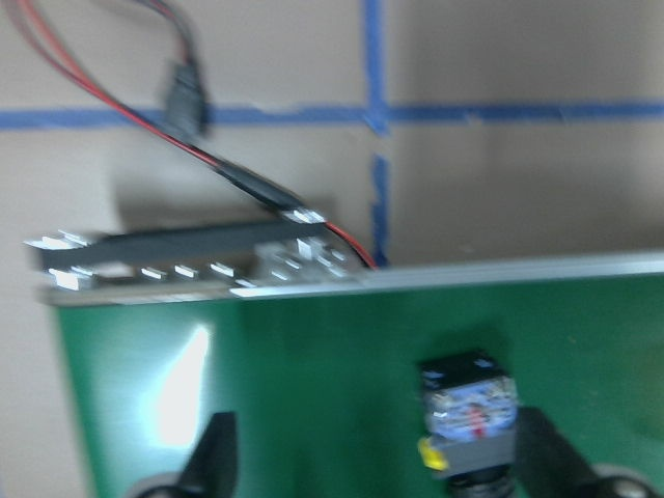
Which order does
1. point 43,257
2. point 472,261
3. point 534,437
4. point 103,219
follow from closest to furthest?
1. point 534,437
2. point 43,257
3. point 103,219
4. point 472,261

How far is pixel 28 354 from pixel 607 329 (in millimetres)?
306

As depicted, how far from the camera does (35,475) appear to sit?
29.3cm

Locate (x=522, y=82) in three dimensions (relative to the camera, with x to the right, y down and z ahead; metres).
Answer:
(0.103, -0.092, 0.263)

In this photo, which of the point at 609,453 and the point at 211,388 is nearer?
the point at 211,388

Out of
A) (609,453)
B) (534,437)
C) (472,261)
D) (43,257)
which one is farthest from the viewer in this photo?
(472,261)

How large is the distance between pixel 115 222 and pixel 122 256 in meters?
0.071

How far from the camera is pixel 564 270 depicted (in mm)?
212

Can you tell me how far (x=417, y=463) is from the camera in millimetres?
225

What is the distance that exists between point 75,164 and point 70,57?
0.054m

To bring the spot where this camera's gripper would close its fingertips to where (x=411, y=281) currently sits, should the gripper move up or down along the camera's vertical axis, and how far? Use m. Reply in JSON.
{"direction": "up", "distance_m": 0.044}

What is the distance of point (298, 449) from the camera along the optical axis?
0.219m

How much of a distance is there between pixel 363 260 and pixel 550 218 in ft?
0.368

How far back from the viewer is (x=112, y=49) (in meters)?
0.244

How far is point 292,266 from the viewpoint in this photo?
22.6 centimetres

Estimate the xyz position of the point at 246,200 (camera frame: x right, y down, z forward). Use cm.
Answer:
(-4.9, -2.8, 26.6)

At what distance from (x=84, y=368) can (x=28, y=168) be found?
12.0 centimetres

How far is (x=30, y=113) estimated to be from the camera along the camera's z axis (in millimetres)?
248

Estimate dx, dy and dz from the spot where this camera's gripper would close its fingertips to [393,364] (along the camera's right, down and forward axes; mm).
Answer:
(14, -7, 53)

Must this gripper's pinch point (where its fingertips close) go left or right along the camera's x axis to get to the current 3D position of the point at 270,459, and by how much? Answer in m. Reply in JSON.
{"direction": "left", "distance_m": 0.042}

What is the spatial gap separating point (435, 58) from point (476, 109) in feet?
0.117

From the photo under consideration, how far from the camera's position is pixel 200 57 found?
248 millimetres

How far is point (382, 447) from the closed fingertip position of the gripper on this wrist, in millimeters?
70

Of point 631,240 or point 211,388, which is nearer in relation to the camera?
point 211,388

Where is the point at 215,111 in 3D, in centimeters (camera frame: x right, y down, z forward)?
(-6.3, -7.4, 25.4)

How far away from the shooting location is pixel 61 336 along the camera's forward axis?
20.0 cm

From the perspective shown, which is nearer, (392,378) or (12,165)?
(392,378)
